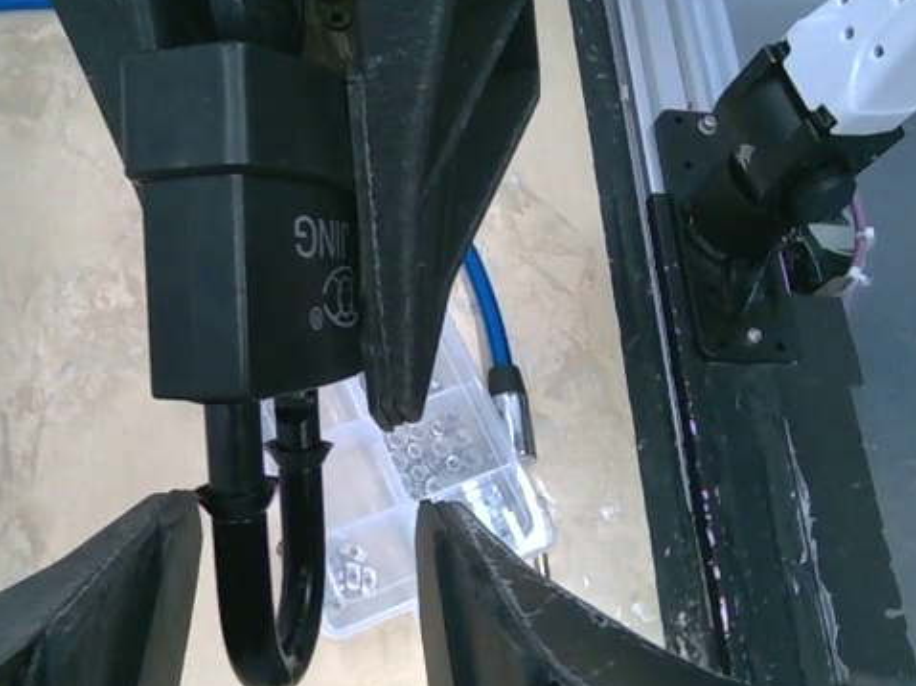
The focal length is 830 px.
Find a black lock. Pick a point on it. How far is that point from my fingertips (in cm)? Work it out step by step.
Where the fingertips would meet: pixel (306, 514), depth ≈ 14.8 cm
Black lock: pixel (238, 163), depth ≈ 10.9 cm
Ahead = object depth - fingertip depth = 10.9 - 14.8 = -3.9 cm
Right of the fingertips ≈ -0.7 cm
Down from the fingertips ≈ -5.3 cm
Distance = sqrt(ahead^2 + right^2 + down^2) = sqrt((-3.9)^2 + (-0.7)^2 + (-5.3)^2) = 6.6 cm
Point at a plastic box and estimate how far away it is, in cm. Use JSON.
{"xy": [447, 458], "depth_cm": 45.3}
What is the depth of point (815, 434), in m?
0.522
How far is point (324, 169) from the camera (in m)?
0.123
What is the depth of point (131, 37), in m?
0.130
